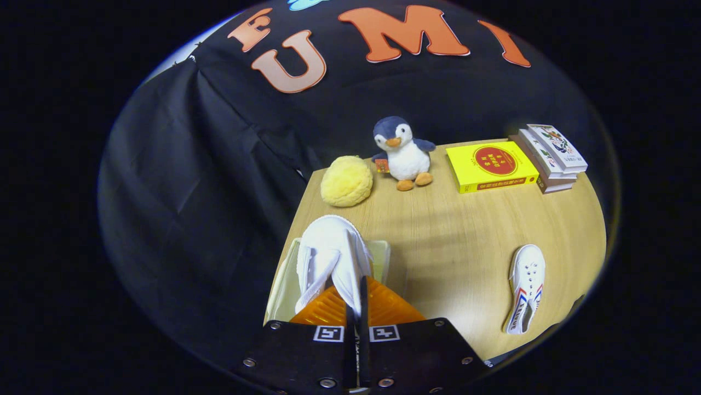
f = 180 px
- distance from camera to the yellow round plush located at (346,180)? Roughly is fine. Spell it out.
- Four hundred sixty-one millimetres
- I need to know which is nearer the camera, the yellow book located at (491,166) or the spot at (366,99).
- The yellow book located at (491,166)
- Compute the depth difference, the spot at (331,91) minus the penguin toy located at (402,153). Roughly is fine. Spell it out.
- One hundred twelve millimetres
- the spot at (428,221) further than 960 millimetres from cam
(Y/N)
- N
- Less than 500 millimetres between the lens and the spot at (415,271)? (Y/N)
- Y
